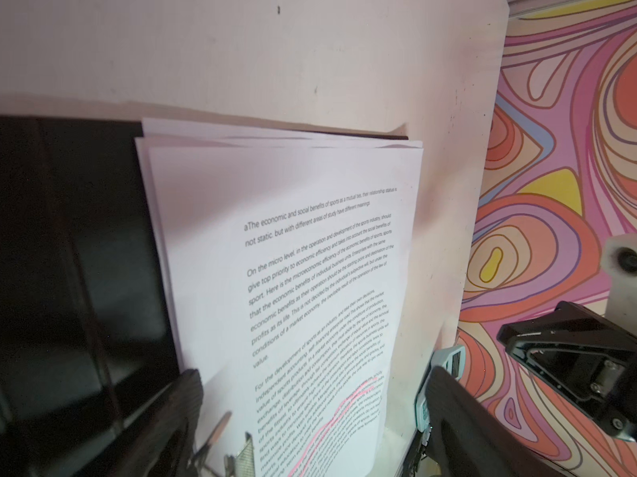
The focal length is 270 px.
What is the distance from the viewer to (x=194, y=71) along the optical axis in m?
0.086

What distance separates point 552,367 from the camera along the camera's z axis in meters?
0.234

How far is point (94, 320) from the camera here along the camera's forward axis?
7.6 cm

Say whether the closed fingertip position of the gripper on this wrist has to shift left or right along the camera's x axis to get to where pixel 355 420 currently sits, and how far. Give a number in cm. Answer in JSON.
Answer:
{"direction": "right", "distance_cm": 3.8}

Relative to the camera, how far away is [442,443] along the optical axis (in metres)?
0.087

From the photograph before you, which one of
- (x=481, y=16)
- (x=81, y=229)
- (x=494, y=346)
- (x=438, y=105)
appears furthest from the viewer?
(x=494, y=346)

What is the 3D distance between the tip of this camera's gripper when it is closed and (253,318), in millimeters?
43

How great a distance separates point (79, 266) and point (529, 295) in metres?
0.830

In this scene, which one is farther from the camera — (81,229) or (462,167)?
(462,167)

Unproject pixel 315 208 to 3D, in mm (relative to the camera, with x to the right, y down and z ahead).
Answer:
(-2, -16, 147)

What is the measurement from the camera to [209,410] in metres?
0.115

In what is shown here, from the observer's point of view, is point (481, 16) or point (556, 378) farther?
point (481, 16)

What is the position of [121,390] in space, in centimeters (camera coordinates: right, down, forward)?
(-6.5, 4.7, 8.6)

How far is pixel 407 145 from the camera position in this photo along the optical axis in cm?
22.5

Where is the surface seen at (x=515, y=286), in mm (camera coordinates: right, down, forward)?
(481, 110, 675)

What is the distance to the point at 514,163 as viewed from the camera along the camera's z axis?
2.011ft

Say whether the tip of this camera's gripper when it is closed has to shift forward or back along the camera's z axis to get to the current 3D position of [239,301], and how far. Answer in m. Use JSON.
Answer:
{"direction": "forward", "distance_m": 0.022}

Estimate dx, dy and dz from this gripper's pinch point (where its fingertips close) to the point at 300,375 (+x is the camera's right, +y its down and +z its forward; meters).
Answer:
(-0.007, 0.029, 0.071)

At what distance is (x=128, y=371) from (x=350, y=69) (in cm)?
16.9

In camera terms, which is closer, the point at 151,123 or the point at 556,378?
the point at 151,123

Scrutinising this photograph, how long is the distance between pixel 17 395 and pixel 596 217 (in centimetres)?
80.3

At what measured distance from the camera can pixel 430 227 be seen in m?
0.347

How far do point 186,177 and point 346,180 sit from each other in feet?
0.332

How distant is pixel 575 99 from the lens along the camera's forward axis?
20.93 inches

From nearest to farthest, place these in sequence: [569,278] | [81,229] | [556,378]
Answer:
[81,229] → [556,378] → [569,278]

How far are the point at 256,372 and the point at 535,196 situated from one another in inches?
27.86

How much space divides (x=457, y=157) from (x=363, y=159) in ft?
0.927
